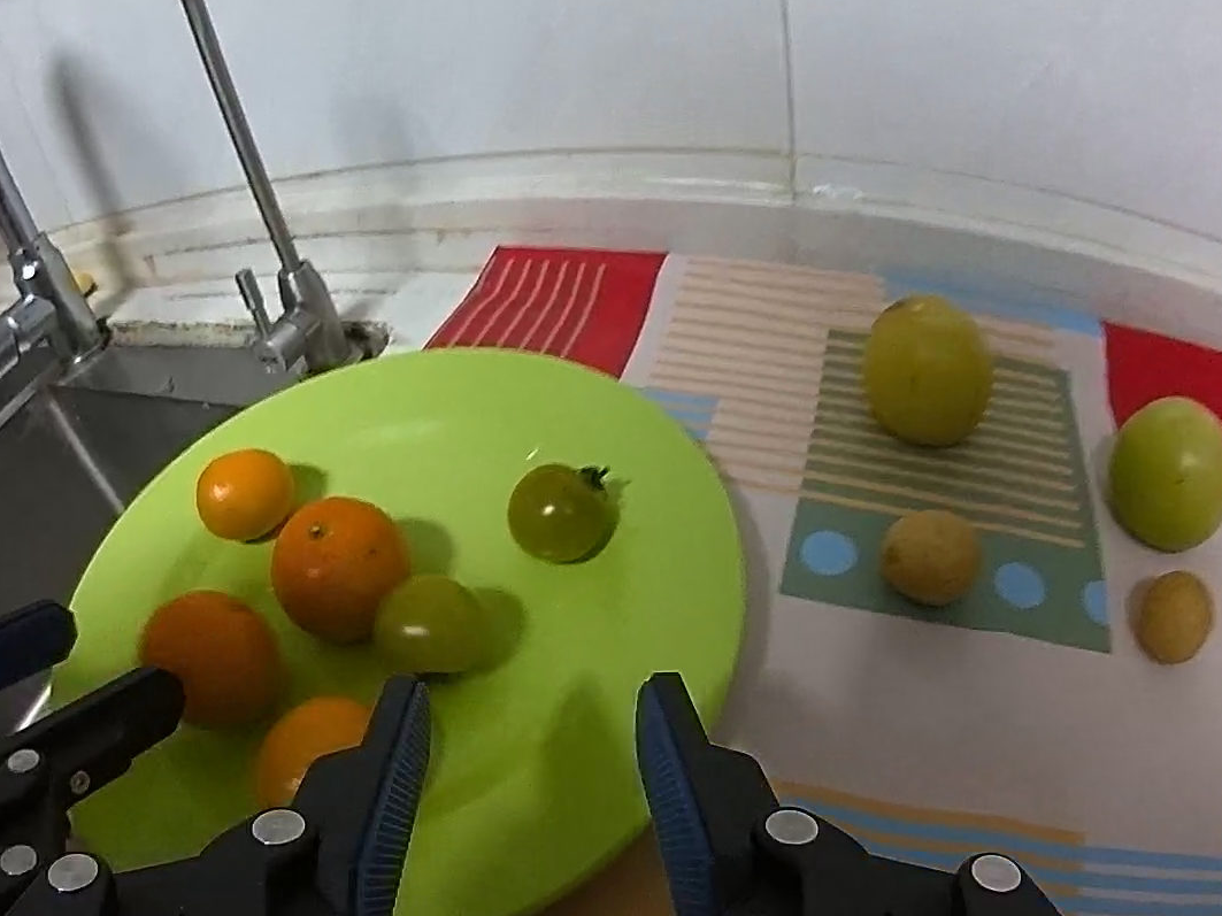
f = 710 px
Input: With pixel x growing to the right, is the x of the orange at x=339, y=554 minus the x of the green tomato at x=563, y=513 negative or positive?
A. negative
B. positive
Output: A
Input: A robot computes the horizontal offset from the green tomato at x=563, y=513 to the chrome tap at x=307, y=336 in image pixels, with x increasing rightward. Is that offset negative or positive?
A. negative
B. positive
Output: A
